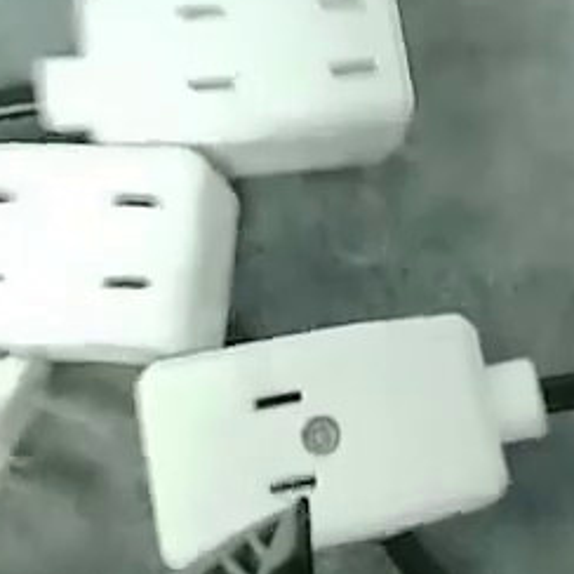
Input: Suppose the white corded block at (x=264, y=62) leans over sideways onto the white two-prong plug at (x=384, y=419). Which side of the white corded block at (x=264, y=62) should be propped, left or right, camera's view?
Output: Right.
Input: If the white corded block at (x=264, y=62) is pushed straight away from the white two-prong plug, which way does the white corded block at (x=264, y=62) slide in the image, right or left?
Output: Left.
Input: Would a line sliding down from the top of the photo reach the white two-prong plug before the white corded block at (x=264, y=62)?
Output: No.
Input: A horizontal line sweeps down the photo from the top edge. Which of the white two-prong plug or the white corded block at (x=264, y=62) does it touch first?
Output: The white corded block.
